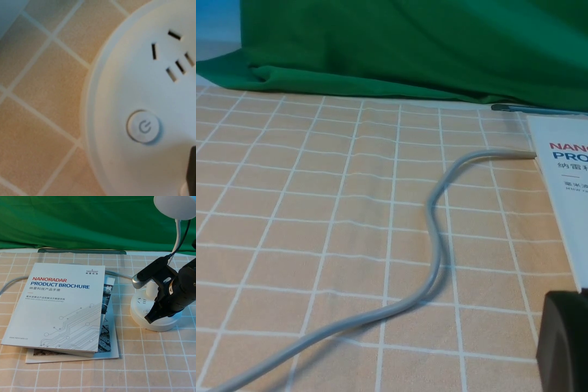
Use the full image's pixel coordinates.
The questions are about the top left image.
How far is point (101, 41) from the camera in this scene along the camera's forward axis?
5.68 inches

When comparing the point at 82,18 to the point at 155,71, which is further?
the point at 82,18

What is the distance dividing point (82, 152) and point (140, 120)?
0.044 m

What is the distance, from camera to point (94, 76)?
0.116 metres

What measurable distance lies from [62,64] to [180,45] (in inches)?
2.55

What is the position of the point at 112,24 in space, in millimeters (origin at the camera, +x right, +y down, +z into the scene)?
(9, -43, 146)

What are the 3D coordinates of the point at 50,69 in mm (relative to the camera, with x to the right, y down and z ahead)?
(-26, -16, 139)

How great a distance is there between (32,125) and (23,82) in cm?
2.3

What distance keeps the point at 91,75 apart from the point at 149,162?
1.95 inches

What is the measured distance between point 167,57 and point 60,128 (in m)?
0.070

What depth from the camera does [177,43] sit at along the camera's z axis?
0.120 metres

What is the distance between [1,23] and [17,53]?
1.7 cm

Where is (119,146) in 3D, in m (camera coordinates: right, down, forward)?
(0.010, 0.023, 0.115)

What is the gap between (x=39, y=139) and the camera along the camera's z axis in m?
0.138

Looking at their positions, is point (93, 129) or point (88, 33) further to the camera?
point (88, 33)

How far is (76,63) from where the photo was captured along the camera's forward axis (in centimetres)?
14.2

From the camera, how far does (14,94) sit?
0.447 feet

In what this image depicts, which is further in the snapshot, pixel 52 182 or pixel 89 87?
pixel 52 182

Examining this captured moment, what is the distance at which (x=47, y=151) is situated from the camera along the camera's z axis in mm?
138

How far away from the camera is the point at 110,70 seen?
0.380 ft

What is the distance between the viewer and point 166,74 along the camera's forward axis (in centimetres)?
11.9
